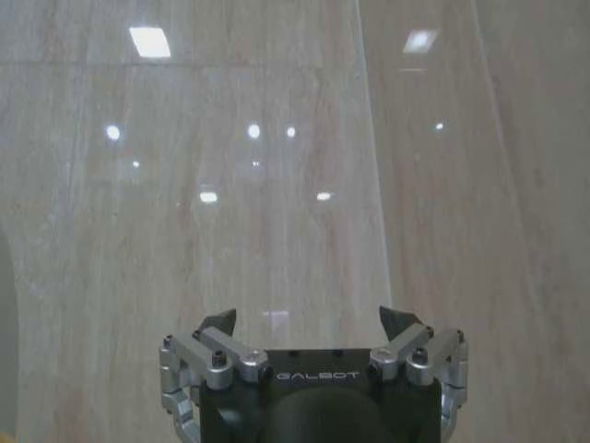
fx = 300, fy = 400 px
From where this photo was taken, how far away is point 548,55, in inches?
8.3 inches
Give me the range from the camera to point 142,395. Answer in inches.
14.9 inches
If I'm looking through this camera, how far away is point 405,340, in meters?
0.151 meters
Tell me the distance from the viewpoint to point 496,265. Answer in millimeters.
259 millimeters
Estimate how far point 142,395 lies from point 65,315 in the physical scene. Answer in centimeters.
13.1 centimeters
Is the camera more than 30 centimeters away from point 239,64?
yes
